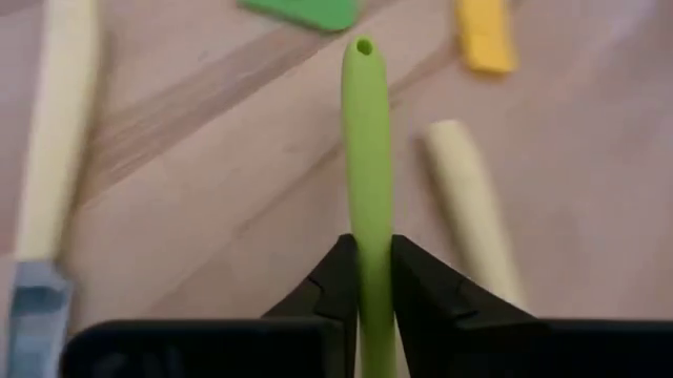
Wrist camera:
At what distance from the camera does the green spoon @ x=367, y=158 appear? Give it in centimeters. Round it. That's 10 centimeters.
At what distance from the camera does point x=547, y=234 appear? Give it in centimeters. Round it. That's 16 centimeters.
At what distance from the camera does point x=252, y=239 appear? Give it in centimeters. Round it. That's 13 centimeters.
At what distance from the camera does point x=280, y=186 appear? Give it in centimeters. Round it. That's 14 centimeters.
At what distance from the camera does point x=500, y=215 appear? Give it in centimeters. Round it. That's 16 centimeters.
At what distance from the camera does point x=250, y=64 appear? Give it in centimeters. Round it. That's 16 centimeters.
